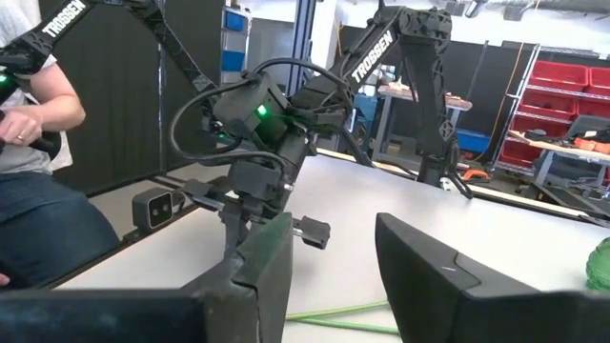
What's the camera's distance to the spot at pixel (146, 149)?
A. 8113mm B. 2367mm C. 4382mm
B
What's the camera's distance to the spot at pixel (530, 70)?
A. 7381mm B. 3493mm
B
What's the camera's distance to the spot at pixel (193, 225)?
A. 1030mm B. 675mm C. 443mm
C
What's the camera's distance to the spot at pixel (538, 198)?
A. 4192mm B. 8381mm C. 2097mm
C
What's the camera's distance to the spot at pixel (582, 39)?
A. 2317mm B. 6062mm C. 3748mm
C
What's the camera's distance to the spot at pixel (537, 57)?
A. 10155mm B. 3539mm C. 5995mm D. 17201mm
B
